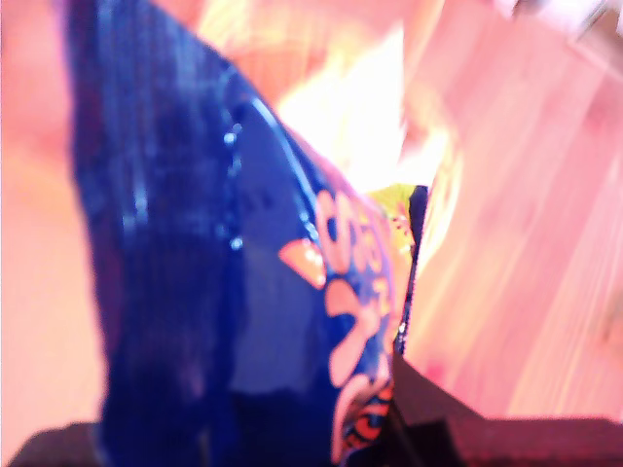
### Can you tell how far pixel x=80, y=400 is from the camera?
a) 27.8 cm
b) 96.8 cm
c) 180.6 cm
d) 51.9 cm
a

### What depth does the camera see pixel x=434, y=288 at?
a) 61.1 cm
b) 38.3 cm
b

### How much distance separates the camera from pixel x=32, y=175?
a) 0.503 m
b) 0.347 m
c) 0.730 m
b

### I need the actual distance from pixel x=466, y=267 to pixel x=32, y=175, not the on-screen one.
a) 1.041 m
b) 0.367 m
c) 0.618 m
b

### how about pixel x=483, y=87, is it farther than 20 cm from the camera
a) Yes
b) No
a

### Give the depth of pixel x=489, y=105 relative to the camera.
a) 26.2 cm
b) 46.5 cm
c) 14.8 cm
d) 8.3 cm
b

